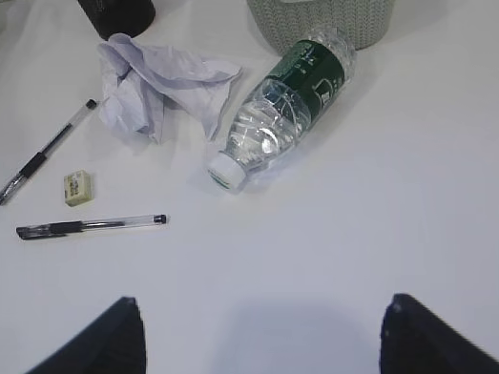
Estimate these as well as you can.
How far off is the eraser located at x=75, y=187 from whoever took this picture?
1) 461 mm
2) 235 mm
1)
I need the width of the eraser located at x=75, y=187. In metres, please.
0.027 m.
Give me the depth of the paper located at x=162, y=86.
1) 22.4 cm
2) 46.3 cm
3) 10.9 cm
2)
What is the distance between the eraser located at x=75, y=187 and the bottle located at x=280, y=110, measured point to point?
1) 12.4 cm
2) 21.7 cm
2)
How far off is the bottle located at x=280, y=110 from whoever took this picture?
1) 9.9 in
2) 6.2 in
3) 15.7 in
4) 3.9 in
3)
